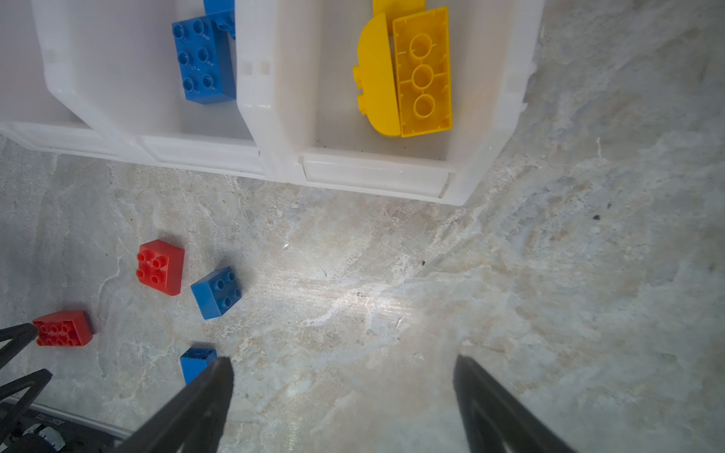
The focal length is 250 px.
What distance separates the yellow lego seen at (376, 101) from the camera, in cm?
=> 15.7
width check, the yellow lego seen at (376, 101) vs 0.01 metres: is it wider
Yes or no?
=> Yes.
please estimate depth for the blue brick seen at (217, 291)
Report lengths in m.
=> 0.223
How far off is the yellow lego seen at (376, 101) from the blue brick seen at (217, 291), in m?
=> 0.193
